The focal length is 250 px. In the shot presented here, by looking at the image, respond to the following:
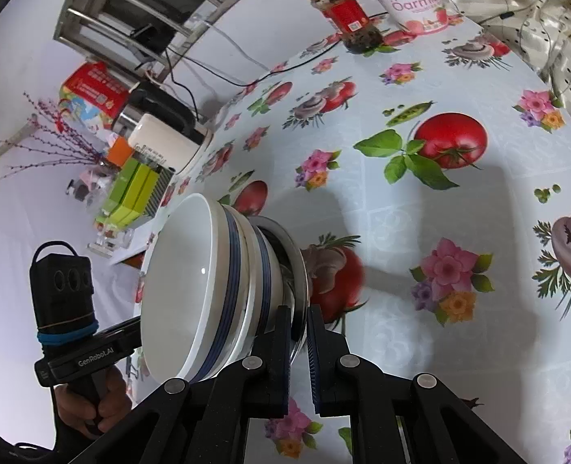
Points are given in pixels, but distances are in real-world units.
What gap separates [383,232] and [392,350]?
89 mm

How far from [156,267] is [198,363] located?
0.336 feet

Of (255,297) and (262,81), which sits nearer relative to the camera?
(255,297)

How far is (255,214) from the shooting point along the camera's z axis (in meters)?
0.302

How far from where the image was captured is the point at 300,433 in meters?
0.152

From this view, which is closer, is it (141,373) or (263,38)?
(141,373)

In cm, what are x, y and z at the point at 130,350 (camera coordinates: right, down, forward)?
(-11.5, 8.5, 14.3)

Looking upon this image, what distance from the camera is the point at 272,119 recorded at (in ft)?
1.272

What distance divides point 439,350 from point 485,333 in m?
0.032

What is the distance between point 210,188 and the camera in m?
0.429

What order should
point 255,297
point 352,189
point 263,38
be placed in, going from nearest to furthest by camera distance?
point 255,297, point 352,189, point 263,38

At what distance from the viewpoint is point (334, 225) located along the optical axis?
0.712 ft

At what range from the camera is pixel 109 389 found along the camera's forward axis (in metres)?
0.153

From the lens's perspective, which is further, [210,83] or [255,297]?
[210,83]

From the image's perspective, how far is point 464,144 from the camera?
0.158 m

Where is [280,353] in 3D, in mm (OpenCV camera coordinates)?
(-2, 44, 82)

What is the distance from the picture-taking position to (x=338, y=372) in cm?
7.2

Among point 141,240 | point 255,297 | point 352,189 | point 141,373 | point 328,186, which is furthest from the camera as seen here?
point 141,240

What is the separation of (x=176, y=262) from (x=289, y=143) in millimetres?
220

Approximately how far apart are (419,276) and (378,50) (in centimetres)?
34.4

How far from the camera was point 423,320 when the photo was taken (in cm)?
13.6

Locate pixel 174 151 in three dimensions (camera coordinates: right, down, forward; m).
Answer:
(-0.261, -0.191, 0.525)

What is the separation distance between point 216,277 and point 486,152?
20.7 cm
